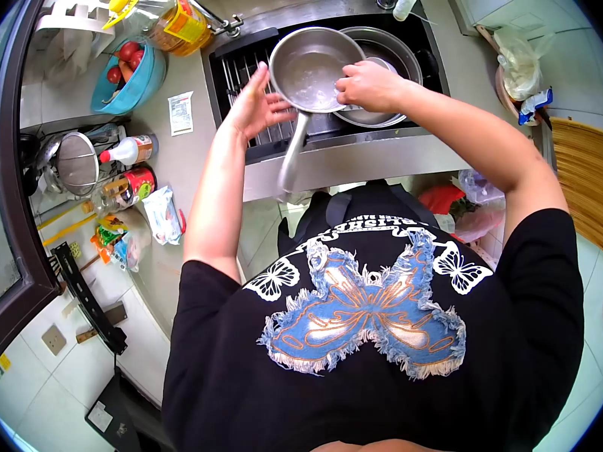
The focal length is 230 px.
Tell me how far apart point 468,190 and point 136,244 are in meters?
1.15

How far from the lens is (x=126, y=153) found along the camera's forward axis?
497 mm

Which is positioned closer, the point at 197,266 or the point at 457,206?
the point at 197,266

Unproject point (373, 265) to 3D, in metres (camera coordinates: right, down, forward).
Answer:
(0.068, 0.037, 0.211)

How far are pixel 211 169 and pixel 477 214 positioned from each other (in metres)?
1.17

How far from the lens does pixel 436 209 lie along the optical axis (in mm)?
864

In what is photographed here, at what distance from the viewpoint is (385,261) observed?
209 mm

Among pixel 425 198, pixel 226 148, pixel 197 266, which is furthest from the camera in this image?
pixel 425 198

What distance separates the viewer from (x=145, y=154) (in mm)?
575

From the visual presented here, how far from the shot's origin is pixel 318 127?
0.89 m

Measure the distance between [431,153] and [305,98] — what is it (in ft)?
1.19

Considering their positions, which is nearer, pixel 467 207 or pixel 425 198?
pixel 467 207

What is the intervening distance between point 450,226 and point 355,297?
781mm

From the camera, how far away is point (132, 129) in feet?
2.03

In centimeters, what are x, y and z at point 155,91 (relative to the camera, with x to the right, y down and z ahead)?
(-46.2, -42.9, 53.4)

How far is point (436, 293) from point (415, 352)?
5.3 centimetres

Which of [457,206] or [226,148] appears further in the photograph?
[457,206]

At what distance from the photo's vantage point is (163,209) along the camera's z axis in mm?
636

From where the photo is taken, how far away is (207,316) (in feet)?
0.74

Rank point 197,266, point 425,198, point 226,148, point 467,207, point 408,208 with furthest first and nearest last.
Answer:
point 425,198 → point 467,207 → point 408,208 → point 226,148 → point 197,266

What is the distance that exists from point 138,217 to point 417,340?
0.94 m

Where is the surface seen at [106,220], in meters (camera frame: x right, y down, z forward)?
(-0.701, -0.018, 0.612)

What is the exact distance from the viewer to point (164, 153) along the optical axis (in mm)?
644
